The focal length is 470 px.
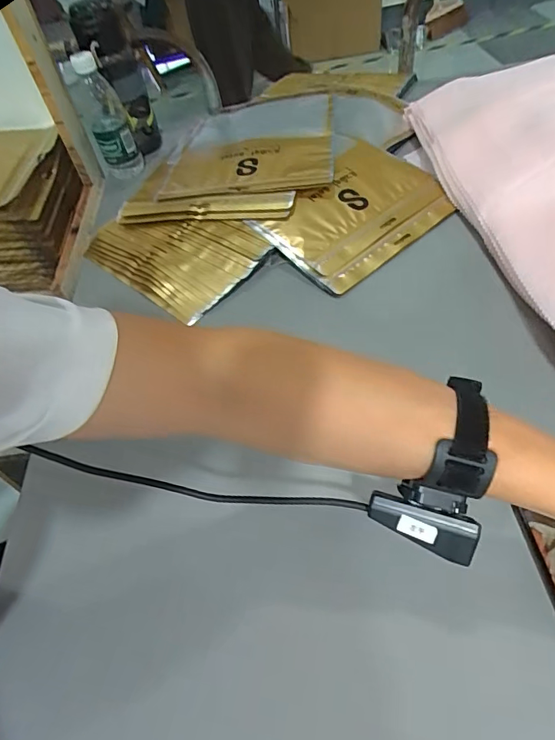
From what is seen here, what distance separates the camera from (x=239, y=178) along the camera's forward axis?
0.641 meters

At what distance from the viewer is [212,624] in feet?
1.147

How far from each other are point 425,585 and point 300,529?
9.8 cm

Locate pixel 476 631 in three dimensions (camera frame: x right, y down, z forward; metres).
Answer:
(0.133, 0.175, 0.313)

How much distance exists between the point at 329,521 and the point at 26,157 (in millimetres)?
672

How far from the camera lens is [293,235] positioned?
1.897 ft

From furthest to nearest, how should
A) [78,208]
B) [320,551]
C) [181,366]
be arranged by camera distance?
[78,208] → [320,551] → [181,366]

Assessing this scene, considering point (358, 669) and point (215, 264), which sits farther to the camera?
point (215, 264)

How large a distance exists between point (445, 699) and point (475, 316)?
359 millimetres

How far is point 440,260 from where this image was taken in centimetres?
55.1

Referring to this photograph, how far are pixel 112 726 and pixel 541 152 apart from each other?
0.657m

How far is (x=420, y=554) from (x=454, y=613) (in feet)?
0.138

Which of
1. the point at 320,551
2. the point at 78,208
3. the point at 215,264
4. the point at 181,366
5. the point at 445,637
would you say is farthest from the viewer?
the point at 78,208

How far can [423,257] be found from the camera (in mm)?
562

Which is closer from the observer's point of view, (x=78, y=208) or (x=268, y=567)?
(x=268, y=567)

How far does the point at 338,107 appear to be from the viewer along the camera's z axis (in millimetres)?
758

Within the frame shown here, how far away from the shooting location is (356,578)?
347mm

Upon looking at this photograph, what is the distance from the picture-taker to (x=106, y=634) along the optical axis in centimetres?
35.3

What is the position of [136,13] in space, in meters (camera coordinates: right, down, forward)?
(-0.695, -1.763, 2.325)

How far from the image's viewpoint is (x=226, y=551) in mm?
374

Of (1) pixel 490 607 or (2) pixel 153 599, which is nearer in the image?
(1) pixel 490 607

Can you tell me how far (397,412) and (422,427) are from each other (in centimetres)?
1.7

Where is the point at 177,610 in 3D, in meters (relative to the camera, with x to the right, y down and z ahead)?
(-0.077, 0.184, 0.358)
